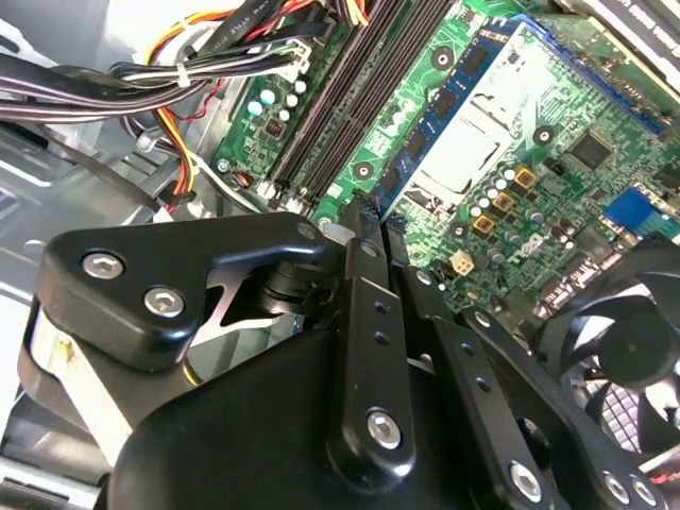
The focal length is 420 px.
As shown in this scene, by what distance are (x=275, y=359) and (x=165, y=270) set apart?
0.026m

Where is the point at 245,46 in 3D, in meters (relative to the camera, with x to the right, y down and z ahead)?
(-0.037, -0.083, 0.169)

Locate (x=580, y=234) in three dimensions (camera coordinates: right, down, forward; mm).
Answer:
(157, -12, 271)

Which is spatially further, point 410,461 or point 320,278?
point 320,278

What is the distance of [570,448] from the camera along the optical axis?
0.085 meters

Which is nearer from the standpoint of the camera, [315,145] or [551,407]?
[551,407]

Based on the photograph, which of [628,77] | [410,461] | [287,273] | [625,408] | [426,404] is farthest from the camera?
[625,408]

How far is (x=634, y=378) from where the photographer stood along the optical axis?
190 mm

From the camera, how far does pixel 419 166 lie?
0.501 feet

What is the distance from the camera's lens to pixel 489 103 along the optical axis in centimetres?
22.8

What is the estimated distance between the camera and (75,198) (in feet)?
0.573

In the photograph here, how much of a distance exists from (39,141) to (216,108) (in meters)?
0.114

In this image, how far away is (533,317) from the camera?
0.873 ft

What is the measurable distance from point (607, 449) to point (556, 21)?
0.550 feet

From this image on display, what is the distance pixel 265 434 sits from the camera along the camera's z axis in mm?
61

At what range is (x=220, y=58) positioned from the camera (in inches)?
6.65

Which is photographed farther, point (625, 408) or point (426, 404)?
point (625, 408)

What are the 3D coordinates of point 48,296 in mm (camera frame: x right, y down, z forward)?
(-48, 7, 69)

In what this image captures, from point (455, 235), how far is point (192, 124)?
17.7cm

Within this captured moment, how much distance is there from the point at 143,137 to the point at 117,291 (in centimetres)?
17.5

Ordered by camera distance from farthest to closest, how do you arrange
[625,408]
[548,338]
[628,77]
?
[548,338]
[625,408]
[628,77]

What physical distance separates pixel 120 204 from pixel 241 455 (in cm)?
16.0

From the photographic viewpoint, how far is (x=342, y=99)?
9.00 inches
